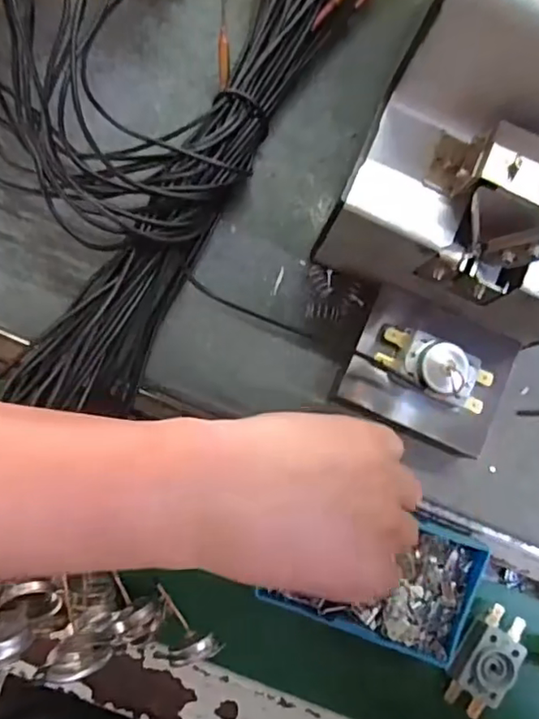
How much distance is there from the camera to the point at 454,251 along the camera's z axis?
0.25 meters

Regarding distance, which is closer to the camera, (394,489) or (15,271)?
(394,489)

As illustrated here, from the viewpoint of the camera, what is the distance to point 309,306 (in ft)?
1.03

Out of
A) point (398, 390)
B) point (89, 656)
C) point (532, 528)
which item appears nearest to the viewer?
point (89, 656)

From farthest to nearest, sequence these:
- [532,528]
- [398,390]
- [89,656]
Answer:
[532,528] > [398,390] > [89,656]

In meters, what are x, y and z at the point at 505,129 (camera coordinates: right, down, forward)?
(0.093, -0.091, 0.226)

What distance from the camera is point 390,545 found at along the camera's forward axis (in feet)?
0.81

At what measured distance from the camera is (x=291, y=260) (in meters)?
0.32

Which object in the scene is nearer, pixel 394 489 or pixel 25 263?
pixel 394 489

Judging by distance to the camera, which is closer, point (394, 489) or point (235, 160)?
point (394, 489)

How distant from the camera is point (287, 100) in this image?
0.34 m

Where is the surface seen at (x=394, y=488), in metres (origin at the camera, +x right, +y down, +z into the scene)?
(0.056, 0.058, 0.255)

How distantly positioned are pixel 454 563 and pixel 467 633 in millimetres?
42

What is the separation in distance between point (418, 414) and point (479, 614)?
13.8cm

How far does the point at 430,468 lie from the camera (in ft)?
1.02

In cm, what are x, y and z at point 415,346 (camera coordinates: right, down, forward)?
(7.2, -0.6, 28.4)

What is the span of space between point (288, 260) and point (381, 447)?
0.12 m

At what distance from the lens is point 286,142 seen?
33.3cm

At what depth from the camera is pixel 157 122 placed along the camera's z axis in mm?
323

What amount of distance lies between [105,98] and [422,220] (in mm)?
194

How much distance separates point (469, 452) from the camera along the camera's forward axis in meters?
0.29

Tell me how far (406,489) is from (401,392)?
0.05 metres

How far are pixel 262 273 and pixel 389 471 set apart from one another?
129mm
